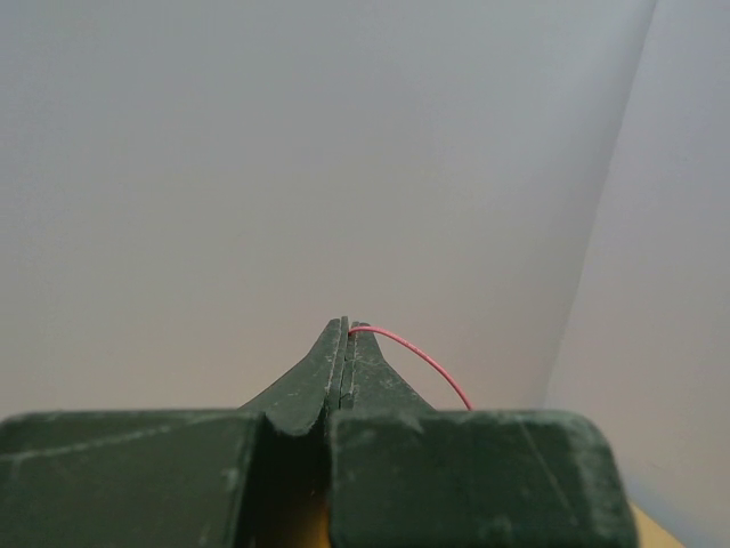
Prompt: Point 651,75 is how far from the camera, in m? Digits only.
Response: 0.752

Prompt: In the actual world, point 647,300 is how far from point 616,117, in m? Digits only.
Response: 0.333

Prompt: how far away is point 462,379 from the camera in this shot
Report lengths in m. Digits only.
Response: 0.869

